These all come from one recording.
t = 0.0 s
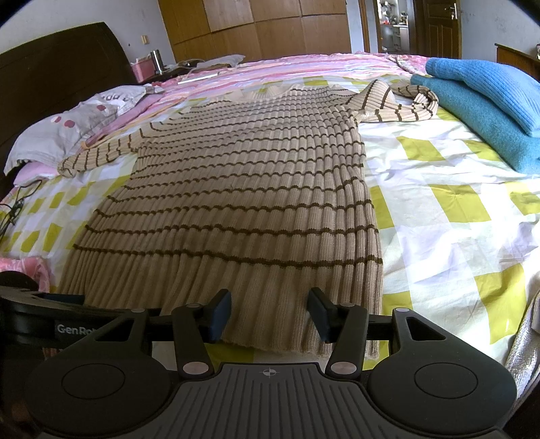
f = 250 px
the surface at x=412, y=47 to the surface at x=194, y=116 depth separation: 220.3 cm
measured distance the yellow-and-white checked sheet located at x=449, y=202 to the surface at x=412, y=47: 433.0 cm
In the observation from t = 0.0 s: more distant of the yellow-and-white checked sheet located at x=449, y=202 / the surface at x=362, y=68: the surface at x=362, y=68
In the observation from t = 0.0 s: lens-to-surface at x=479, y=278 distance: 14.0 cm
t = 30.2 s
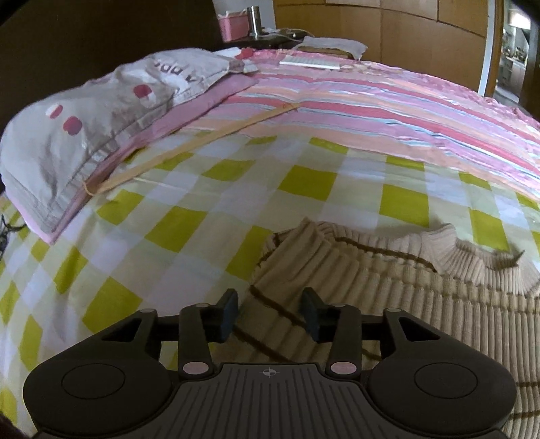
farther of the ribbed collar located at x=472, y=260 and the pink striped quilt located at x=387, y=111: the pink striped quilt
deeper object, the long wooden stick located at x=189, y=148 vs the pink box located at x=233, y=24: the pink box
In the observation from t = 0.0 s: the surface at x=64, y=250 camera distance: 26.0 cm
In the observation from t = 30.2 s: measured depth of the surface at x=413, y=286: 17.6 cm
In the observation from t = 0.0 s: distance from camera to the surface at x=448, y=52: 154.4 cm
